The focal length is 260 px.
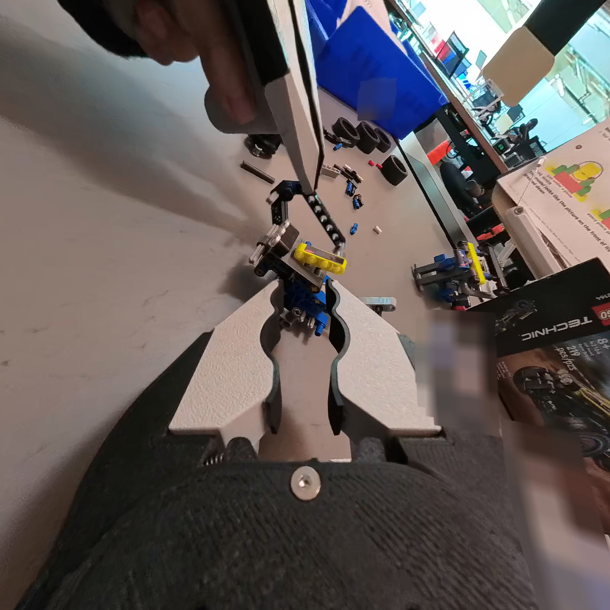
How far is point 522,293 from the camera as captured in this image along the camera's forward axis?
0.975ft

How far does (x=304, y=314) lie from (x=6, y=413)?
0.135 metres

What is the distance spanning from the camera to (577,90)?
403.2 centimetres

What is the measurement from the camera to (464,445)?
0.060 meters

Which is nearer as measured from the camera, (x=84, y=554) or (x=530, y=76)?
(x=84, y=554)

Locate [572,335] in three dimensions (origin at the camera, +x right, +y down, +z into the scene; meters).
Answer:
(0.277, 0.031, 0.265)

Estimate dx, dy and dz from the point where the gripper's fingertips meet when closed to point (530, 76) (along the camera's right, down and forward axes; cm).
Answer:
(120.2, -120.3, 121.2)

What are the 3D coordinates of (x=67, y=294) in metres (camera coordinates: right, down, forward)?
(-0.107, -0.005, 0.115)

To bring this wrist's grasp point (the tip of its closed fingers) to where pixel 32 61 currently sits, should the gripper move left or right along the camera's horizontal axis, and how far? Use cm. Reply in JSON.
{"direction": "left", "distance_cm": 16.2}

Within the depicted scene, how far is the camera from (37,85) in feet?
0.485

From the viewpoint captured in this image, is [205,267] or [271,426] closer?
[271,426]

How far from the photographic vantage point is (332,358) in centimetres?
19.0

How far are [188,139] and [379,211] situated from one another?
244 millimetres

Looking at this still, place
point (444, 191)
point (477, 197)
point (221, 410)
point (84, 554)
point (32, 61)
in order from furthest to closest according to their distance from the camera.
1. point (477, 197)
2. point (444, 191)
3. point (32, 61)
4. point (221, 410)
5. point (84, 554)

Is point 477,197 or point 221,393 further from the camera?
point 477,197

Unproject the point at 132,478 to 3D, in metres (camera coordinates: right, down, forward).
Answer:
(-0.036, 0.036, 0.054)

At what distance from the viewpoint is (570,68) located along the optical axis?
4.043 meters

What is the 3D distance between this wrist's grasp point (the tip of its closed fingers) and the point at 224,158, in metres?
0.142

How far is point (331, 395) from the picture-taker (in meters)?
0.079

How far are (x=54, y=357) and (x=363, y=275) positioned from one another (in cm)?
23.1

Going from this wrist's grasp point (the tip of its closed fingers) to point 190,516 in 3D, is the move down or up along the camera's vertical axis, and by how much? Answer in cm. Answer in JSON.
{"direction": "down", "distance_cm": 5.2}

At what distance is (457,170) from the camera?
93.99 inches

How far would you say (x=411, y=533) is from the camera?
4.3 cm

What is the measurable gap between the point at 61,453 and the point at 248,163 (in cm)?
22.2

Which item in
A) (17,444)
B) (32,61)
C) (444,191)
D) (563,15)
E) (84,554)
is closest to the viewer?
(84,554)

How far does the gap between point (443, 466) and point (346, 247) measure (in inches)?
9.04

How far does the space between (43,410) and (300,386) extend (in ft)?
0.388
